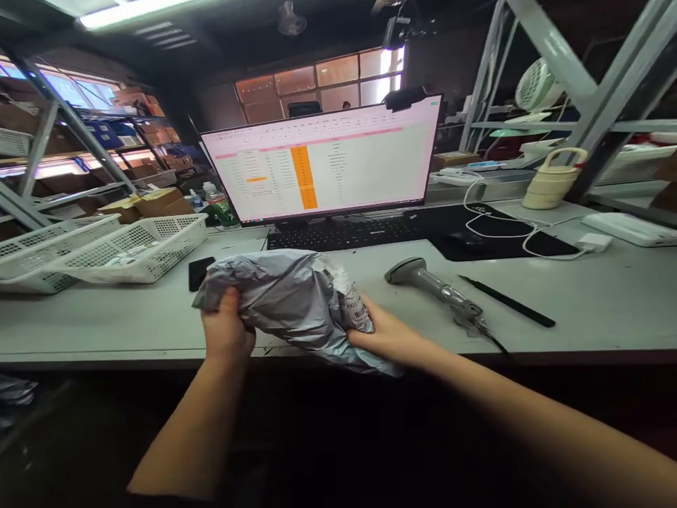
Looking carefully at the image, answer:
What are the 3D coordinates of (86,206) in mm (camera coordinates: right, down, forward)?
(-1438, -364, 1041)

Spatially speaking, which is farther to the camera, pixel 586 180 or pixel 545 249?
pixel 586 180

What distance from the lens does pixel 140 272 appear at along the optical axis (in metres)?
0.51

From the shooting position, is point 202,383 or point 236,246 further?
point 236,246

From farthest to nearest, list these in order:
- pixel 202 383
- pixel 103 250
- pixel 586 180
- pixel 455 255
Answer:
pixel 586 180 → pixel 103 250 → pixel 455 255 → pixel 202 383

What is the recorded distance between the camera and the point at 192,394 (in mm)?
237

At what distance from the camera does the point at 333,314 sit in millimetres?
300

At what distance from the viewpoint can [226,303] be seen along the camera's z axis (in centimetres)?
24.0

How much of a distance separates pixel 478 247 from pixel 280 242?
0.50 m

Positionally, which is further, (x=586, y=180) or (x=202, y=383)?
(x=586, y=180)

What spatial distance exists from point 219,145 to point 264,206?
0.722 feet

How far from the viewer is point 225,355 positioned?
0.24m

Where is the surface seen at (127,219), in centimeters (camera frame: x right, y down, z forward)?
(-86.2, -18.8, 77.6)

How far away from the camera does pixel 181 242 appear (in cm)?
64.4

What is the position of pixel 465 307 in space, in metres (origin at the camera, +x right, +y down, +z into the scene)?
(0.186, 0.106, 0.375)

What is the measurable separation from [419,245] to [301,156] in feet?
1.38

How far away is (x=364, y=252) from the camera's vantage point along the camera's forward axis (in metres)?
0.61

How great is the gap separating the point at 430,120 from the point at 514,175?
25.42 inches

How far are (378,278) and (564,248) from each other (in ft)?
1.37

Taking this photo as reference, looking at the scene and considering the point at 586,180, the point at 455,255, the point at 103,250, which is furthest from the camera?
the point at 586,180

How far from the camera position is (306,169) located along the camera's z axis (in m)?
0.57

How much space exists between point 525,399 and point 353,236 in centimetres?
49.7

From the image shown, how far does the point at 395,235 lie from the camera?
648 millimetres
